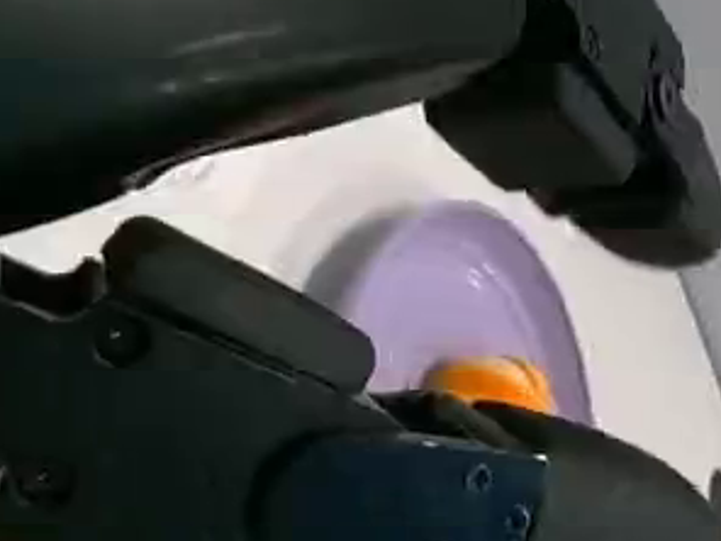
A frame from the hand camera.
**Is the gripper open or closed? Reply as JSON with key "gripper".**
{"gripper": "open"}

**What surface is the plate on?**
A plain white surface

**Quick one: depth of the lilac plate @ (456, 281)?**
about 366mm

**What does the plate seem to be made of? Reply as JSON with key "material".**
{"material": "plastic"}

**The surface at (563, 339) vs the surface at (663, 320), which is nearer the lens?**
the surface at (563, 339)

